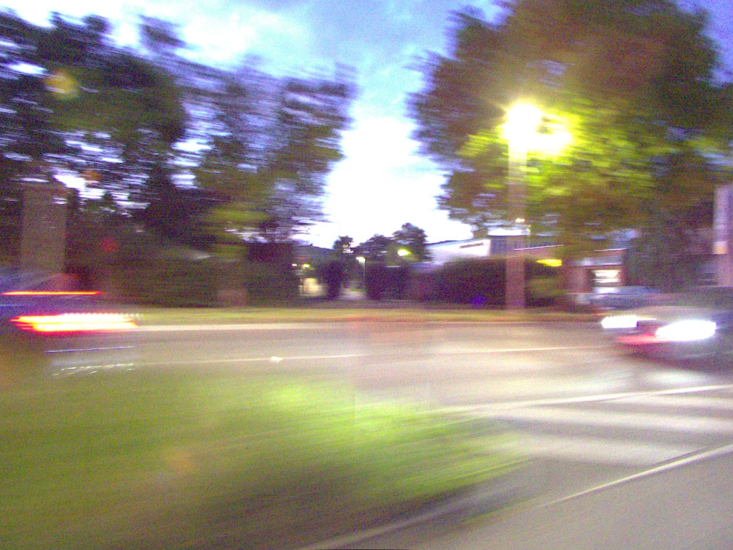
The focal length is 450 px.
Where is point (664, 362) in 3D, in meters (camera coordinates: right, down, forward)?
(5.26, 1.49, 7.97)

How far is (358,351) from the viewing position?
8.17 m

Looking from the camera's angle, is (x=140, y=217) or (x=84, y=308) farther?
(x=140, y=217)

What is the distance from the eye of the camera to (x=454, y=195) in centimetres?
1655

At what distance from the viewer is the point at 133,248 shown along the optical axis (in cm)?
1601

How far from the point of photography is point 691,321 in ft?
26.2

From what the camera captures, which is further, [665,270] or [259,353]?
[665,270]

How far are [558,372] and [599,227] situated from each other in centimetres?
1013

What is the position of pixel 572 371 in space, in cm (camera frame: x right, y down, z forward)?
(320, 144, 702)

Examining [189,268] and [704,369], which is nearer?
[704,369]

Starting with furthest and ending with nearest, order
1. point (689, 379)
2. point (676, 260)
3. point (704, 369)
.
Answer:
1. point (676, 260)
2. point (704, 369)
3. point (689, 379)

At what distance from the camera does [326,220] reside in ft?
62.5

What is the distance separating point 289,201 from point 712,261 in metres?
38.4

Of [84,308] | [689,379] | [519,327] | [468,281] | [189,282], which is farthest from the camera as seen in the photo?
[468,281]

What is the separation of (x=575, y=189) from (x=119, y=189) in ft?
70.1

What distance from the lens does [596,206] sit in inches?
550

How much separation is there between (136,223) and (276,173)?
31.4 feet

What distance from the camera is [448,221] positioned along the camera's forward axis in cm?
1963

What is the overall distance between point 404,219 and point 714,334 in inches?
2159

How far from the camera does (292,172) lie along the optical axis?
12816 millimetres

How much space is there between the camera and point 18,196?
58.0ft

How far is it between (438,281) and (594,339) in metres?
11.3

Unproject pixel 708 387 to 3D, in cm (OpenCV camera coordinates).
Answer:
(462, 147, 609)
